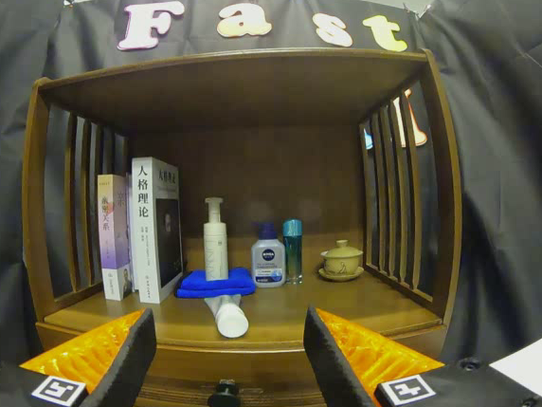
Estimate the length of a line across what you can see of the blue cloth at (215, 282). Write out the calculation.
Real size ~ 12.6 cm
Opposite edges: (179, 285), (252, 280)
Size in the image = sqrt((252 - 179)**2 + (285 - 280)**2) = 73 px
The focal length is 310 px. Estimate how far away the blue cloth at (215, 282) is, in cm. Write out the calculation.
Depth = focal length * real size / size in the image = 310 * 12.6 / 73 = 53.5 cm
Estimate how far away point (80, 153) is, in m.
0.522
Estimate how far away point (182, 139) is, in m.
0.706
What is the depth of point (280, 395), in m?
0.293
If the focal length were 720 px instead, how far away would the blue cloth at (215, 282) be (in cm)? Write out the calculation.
Depth = focal length * real size / size in the image = 720 * 12.6 / 73 = 124.3 cm
